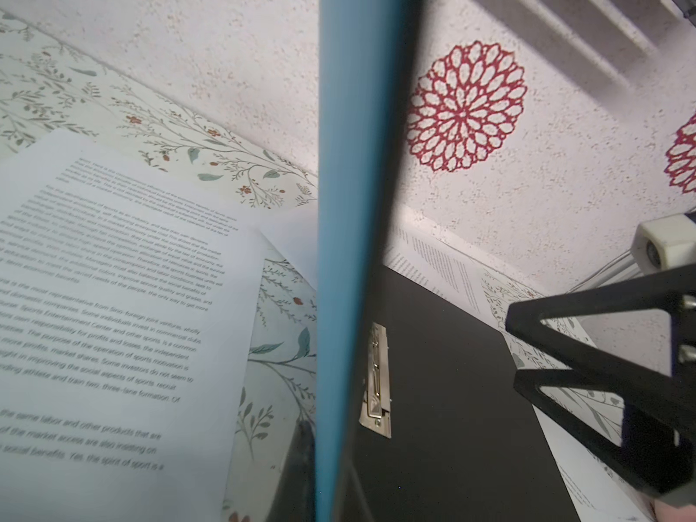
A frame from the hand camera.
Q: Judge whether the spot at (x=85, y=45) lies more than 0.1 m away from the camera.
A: yes
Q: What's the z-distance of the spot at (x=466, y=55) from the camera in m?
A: 0.411
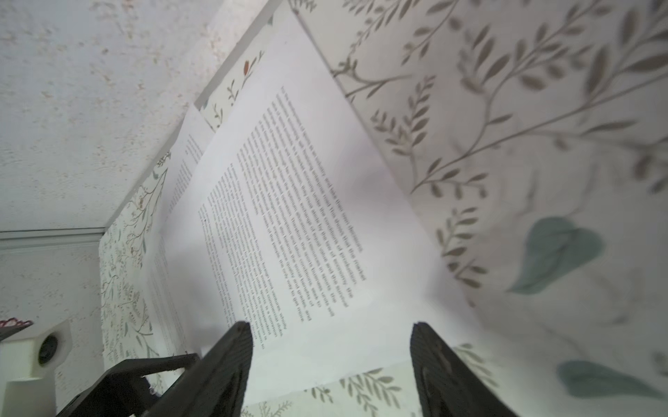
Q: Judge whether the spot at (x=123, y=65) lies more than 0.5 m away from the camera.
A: no
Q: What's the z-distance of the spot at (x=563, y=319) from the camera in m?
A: 0.082
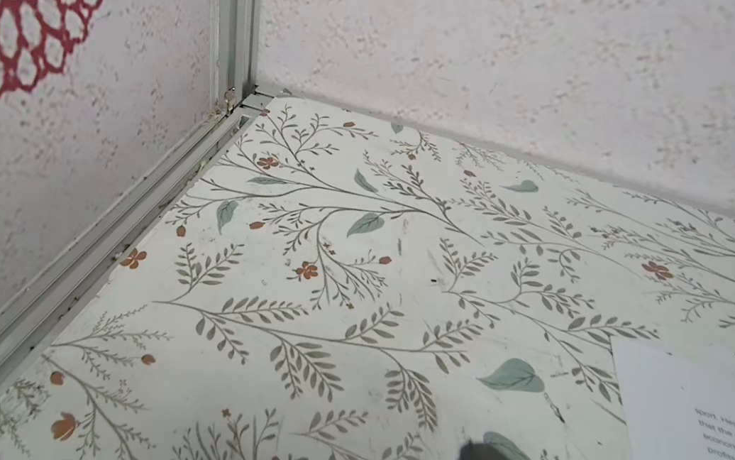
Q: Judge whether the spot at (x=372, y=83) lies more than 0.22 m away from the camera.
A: yes
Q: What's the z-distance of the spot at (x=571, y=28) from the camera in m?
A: 0.414
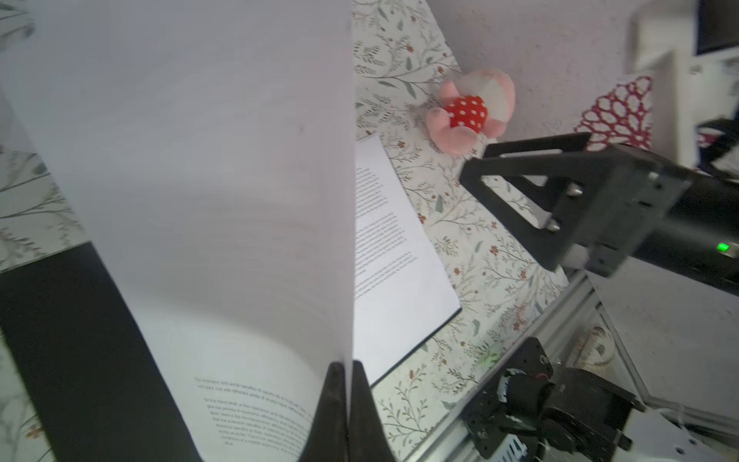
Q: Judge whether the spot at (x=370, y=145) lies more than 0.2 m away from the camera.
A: yes
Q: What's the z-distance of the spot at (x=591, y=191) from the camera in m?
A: 0.133
